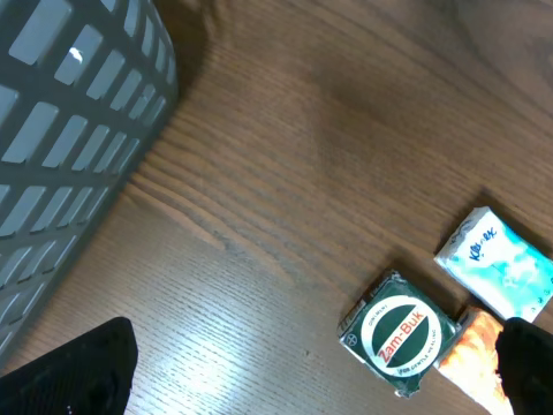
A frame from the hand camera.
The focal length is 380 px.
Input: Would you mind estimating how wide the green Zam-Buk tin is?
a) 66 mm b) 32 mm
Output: a
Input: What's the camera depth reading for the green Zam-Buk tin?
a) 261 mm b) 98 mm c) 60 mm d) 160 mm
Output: a
